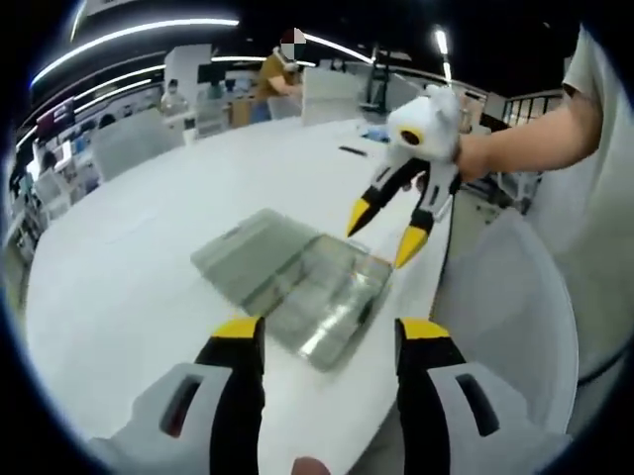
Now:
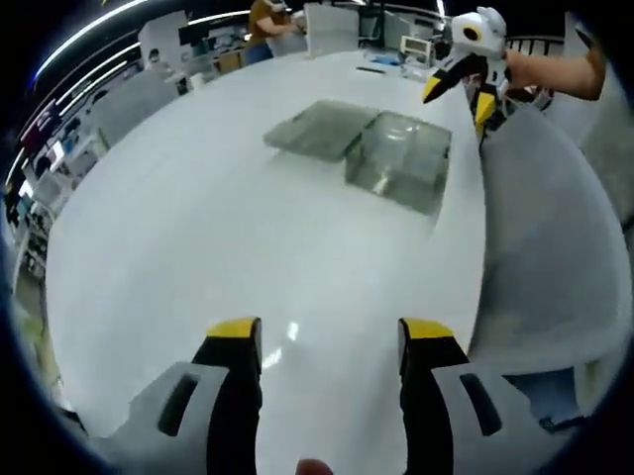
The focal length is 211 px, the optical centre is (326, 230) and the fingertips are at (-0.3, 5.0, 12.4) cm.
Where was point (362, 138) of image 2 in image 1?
[281, 273]
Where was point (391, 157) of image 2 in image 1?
[312, 299]
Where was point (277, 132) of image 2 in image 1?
[202, 252]
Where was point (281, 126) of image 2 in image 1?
[210, 244]
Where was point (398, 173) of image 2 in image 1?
[313, 320]
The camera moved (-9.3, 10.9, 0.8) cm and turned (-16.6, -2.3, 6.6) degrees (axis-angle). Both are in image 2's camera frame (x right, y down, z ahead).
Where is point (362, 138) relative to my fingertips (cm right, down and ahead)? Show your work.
Same point in image 1: (281, 273)
Lens distortion: too large to triangulate
Depth by eye ≈ 24.7 cm
Right of the camera ≈ 4.5 cm
Down from the camera ≈ -11.8 cm
From the fingertips = (right, down, depth) − fingertips = (4.5, -11.8, 24.7) − (-0.3, 5.0, 12.4) = (4.8, -16.8, 12.3) cm
Between the fingers? no
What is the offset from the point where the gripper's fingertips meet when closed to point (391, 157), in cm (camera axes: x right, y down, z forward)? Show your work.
Same point in image 1: (312, 299)
Lens distortion: too large to triangulate
Depth by eye ≈ 25.5 cm
Right of the camera ≈ 8.6 cm
Down from the camera ≈ -9.5 cm
From the fingertips = (right, down, depth) − fingertips = (8.6, -9.5, 25.5) − (-0.3, 5.0, 12.4) = (8.9, -14.5, 13.1) cm
Between the fingers? no
